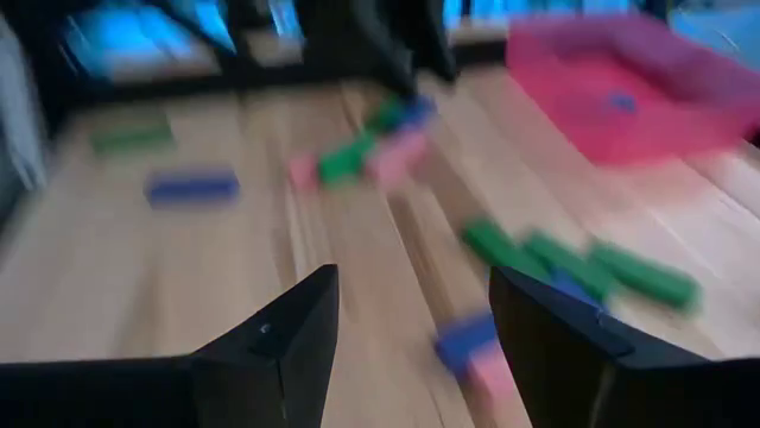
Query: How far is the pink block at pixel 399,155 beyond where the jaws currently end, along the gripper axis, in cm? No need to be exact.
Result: Approximately 28 cm
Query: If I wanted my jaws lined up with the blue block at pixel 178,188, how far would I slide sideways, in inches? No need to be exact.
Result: Left by 8 in
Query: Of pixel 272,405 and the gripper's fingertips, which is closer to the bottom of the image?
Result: Pixel 272,405
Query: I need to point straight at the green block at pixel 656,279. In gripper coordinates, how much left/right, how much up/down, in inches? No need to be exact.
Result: Right by 7 in, down by 3 in
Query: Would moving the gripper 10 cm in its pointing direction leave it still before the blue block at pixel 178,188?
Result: Yep
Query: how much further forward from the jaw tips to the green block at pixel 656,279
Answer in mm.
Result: Approximately 145 mm
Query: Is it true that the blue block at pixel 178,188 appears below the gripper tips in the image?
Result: Nope
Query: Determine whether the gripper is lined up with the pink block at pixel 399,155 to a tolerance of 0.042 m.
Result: Yep
